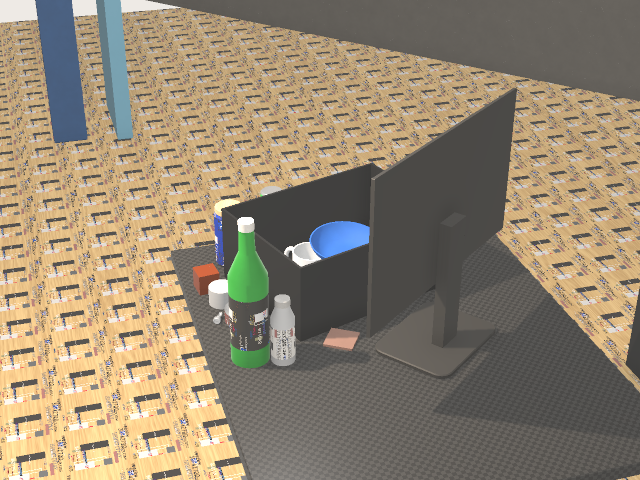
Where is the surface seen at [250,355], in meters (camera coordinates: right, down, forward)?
(-0.132, 0.220, 1.997)

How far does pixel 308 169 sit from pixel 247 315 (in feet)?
8.663

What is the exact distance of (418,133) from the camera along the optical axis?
489.4 centimetres

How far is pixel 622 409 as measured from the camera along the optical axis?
1.906 meters

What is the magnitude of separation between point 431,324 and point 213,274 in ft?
1.552

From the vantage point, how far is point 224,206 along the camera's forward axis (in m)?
2.286

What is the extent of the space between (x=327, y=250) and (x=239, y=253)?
1.105 feet

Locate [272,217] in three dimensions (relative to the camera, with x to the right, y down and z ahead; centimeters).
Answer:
(-10.4, -4.9, 230.5)

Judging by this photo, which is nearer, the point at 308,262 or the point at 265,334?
the point at 265,334

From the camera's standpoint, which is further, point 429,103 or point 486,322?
point 429,103

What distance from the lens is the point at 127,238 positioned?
4016 mm

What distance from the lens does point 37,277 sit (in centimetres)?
376.5

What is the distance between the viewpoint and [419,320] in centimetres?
213.8

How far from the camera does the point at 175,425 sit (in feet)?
10.013

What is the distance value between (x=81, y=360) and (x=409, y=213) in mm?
1810

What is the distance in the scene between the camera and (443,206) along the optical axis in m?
1.929

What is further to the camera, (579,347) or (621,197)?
(621,197)
